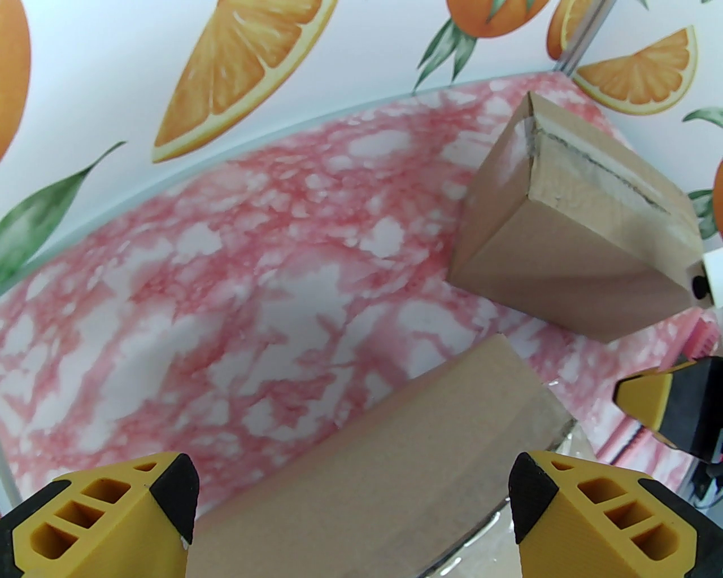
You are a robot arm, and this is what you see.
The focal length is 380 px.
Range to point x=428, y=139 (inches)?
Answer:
17.8 inches
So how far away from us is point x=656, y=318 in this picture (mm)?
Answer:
286 millimeters
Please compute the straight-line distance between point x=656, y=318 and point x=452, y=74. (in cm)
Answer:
46.0 centimeters
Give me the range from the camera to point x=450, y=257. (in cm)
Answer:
39.1 centimeters
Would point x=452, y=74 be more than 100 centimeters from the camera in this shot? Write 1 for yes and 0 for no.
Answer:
0
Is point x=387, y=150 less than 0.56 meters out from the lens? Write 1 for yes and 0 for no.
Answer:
1
